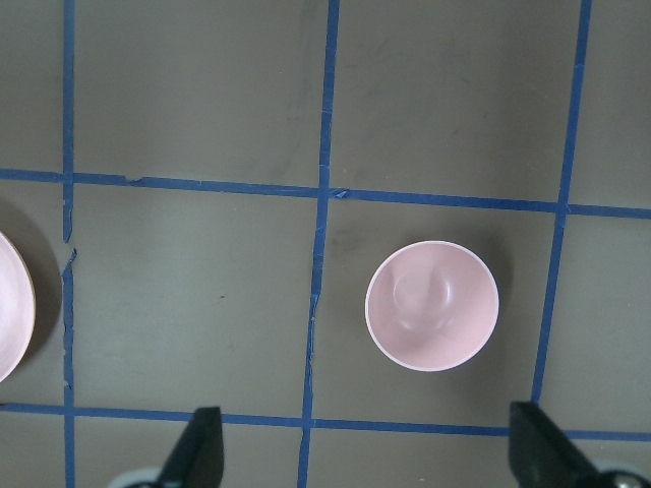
Prompt: What's the camera depth reading for the spot at pixel column 241, row 227?
A. 71.5cm B. 45.9cm
Response: B. 45.9cm

Prompt: Depth estimate for the spot at pixel column 308, row 305, please.
A. 47.3cm B. 29.5cm
Response: A. 47.3cm

Prompt: What distance separates the spot at pixel column 321, row 246 from the camera?
A. 211.5cm B. 46.4cm C. 99.1cm D. 451.4cm
Response: B. 46.4cm

Prompt: Estimate the true distance between the spot at pixel column 308, row 305 and the spot at pixel column 403, row 459.
A. 19.5cm B. 13.3cm
Response: A. 19.5cm

Prompt: What distance separates the spot at pixel column 423, row 331 from the camera?
A. 21.9cm B. 47.1cm C. 32.1cm
Response: B. 47.1cm

Prompt: How far is the spot at pixel column 497, row 383 from where the picture was taken?
A. 371.0cm B. 49.0cm C. 188.9cm D. 96.2cm
Response: B. 49.0cm

Prompt: Camera-to-spot at pixel column 403, row 459 range?
A. 167.5cm B. 91.5cm C. 49.9cm
Response: C. 49.9cm

